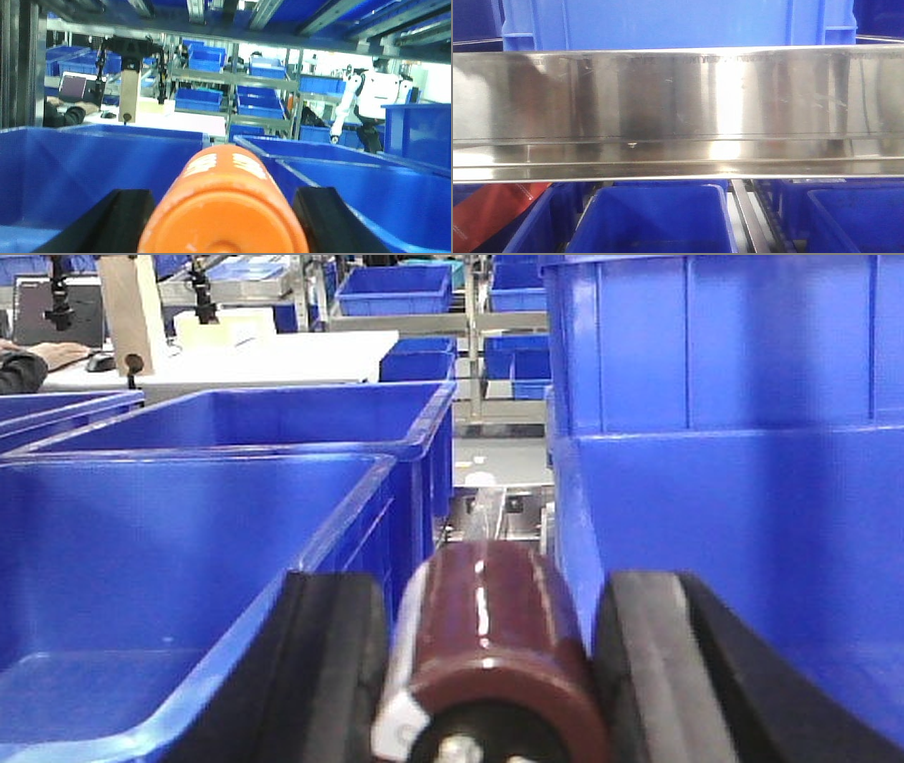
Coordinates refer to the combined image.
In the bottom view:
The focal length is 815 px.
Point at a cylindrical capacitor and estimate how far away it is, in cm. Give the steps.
Location: (492, 618)
Endpoints: (384, 685), (592, 685)
Apparent span = 592 - 384 = 208 px
Actual span ≈ 2.5 cm
Distance = focal length · actual span / apparent span = 815 · 2.5 / 208 = 9.8 cm
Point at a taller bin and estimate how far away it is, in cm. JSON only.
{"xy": [770, 318], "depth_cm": 59.4}
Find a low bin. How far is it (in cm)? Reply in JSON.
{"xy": [174, 533], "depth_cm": 64.0}
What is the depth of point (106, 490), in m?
0.638
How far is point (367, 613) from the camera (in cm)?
10.4
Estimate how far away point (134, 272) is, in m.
1.765
